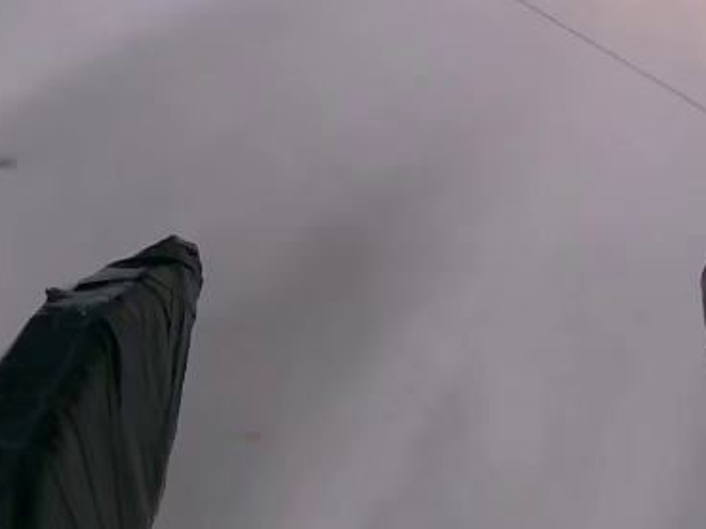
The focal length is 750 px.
> Compute the depth of the point at (x=695, y=132) in camera coordinates.
11.1 inches
> Compute the depth of the point at (x=170, y=242) in camera coordinates.
3.9 inches
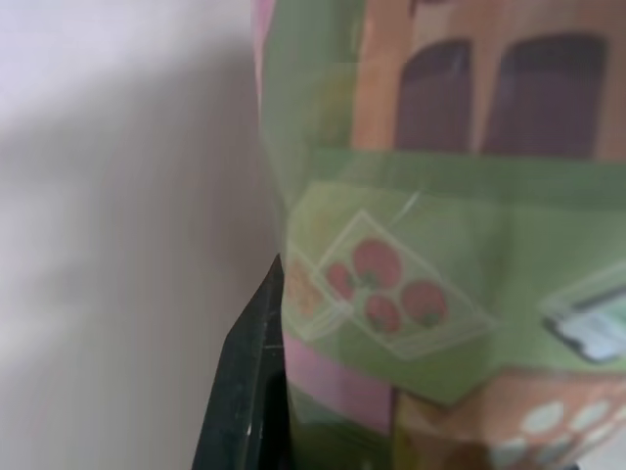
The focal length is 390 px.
> Compute the depth of the point at (x=371, y=107) in camera coordinates.
2.0 inches
> Compute the depth of the point at (x=443, y=23) in camera coordinates.
1.8 inches
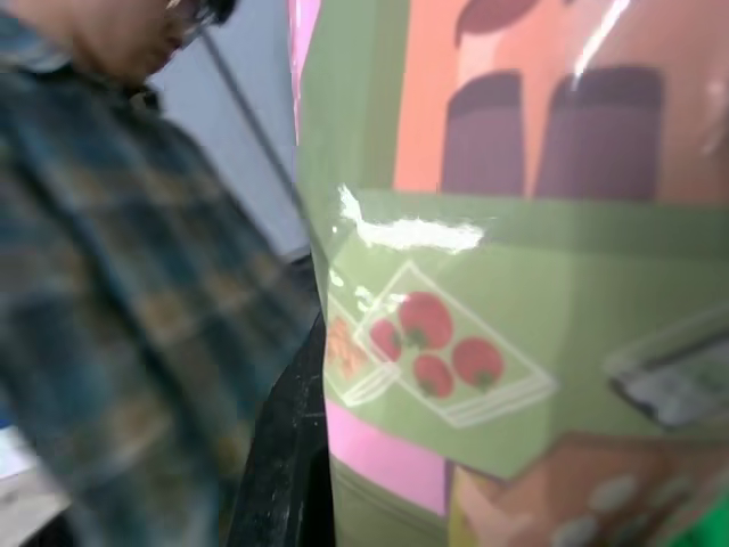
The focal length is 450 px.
> Compute the depth of the point at (x=576, y=284) in camera coordinates.
1.7 inches
> Compute the depth of the point at (x=652, y=269) in camera coordinates.
1.6 inches
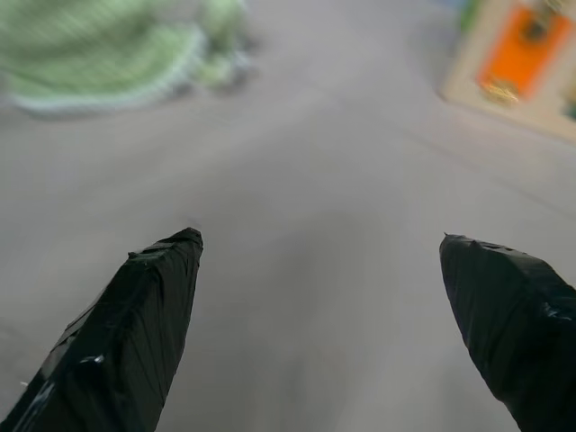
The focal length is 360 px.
> Compute the depth of the point at (x=526, y=83) in camera coordinates.
12.4 inches
> Compute the depth of the point at (x=128, y=28) in camera coordinates.
11.3 inches
